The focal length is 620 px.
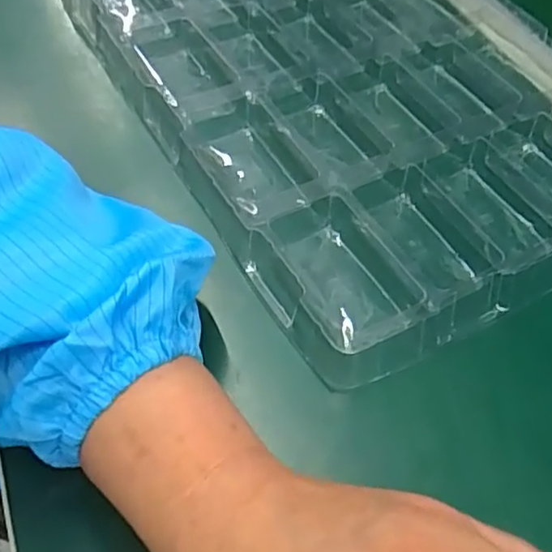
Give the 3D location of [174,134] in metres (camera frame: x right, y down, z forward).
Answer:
(-0.064, -0.090, 0.400)

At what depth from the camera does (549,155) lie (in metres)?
0.404

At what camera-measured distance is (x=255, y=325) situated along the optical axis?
1.090 feet

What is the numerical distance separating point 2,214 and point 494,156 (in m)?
0.295

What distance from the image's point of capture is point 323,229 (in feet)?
1.170

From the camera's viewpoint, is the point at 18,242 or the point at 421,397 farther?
the point at 421,397

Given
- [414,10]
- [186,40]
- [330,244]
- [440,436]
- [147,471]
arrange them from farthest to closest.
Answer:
[414,10]
[186,40]
[330,244]
[440,436]
[147,471]

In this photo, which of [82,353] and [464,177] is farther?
[464,177]

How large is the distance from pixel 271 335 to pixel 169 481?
0.434 feet

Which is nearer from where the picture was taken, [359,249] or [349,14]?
[359,249]

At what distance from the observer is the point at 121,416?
0.221 metres

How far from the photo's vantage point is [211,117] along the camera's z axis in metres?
0.417

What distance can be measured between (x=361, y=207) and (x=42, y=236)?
0.625 feet

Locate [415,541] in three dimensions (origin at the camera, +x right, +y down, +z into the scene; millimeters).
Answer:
(40, 75, 172)

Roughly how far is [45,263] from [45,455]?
0.074 metres

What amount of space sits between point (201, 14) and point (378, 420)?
0.353m

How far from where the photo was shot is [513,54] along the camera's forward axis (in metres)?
0.482

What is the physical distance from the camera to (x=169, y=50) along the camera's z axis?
1.546 feet

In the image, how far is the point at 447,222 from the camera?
1.202ft

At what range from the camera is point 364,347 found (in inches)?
12.04

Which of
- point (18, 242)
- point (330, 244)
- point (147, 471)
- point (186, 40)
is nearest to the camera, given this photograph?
point (147, 471)

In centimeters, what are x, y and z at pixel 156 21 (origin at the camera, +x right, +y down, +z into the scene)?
(-8.5, -18.3, 45.7)

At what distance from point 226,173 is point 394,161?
0.106m
